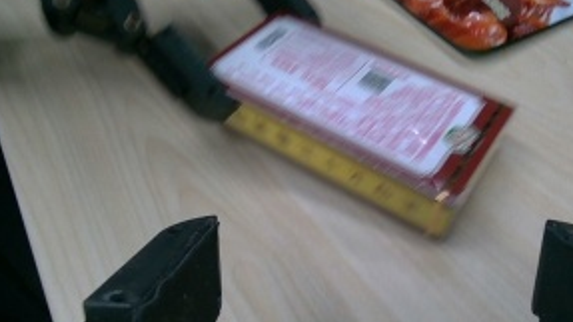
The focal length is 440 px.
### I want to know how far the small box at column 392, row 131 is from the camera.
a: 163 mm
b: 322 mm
a

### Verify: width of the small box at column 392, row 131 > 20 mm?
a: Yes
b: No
a

